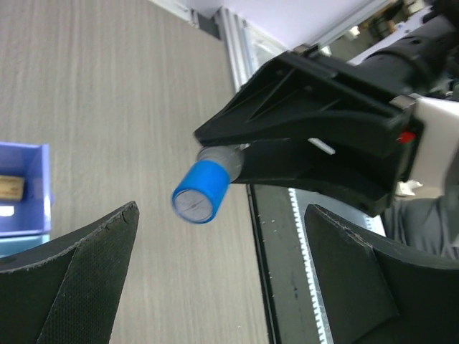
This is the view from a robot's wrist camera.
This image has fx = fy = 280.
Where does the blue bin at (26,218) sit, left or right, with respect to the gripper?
Left
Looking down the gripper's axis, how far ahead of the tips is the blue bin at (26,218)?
5.6 cm
